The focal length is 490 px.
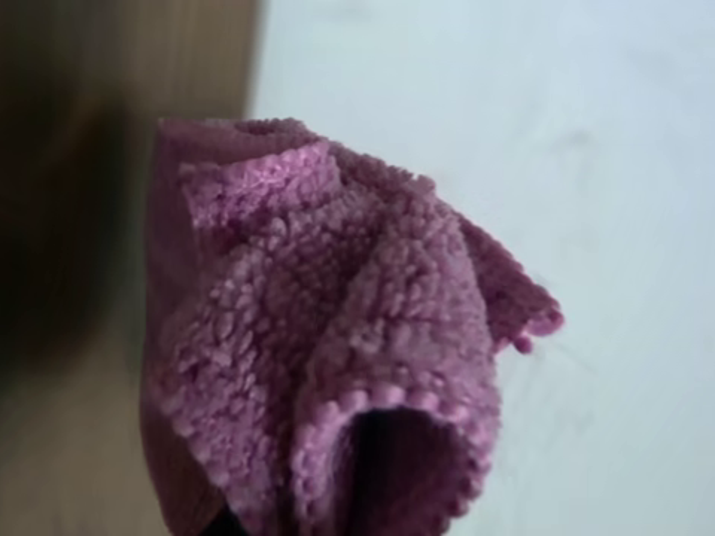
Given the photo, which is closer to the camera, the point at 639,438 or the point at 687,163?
the point at 687,163

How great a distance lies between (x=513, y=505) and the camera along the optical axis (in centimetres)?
29.2

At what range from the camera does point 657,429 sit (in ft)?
0.922

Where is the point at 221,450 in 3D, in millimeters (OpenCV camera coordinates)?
(-18, 24, 62)

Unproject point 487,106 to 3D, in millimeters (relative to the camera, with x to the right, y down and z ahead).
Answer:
(57, -71, 217)

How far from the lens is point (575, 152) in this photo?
0.751ft

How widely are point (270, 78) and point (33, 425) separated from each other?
16.8 centimetres

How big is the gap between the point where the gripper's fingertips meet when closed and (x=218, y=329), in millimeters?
38

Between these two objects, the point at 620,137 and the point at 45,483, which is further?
the point at 620,137

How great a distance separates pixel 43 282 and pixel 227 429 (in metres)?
0.105

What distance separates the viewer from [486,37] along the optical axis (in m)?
0.208

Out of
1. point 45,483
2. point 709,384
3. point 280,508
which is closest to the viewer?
point 280,508

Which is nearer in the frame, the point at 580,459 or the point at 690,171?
the point at 690,171

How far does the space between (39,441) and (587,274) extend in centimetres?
24.6

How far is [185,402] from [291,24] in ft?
0.636

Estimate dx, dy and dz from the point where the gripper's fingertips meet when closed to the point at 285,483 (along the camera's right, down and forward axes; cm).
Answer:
(0.0, -0.5, -3.2)

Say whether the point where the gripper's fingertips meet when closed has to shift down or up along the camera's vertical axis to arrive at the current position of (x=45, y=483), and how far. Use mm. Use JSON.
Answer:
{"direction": "down", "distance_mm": 43}

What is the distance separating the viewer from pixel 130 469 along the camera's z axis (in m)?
0.215

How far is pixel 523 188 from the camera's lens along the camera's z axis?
23.1 centimetres

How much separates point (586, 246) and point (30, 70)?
0.771 feet

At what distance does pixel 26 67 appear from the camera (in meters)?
0.109

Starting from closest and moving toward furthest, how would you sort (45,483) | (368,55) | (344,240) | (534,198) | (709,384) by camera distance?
1. (344,240)
2. (45,483)
3. (368,55)
4. (534,198)
5. (709,384)

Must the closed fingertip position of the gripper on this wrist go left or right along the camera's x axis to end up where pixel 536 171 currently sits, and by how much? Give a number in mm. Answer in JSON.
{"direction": "right", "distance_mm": 91}

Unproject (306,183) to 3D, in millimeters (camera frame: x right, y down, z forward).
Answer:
(-9, -14, 81)

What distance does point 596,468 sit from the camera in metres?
0.284

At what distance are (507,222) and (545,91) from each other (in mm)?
59

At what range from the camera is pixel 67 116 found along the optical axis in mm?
124
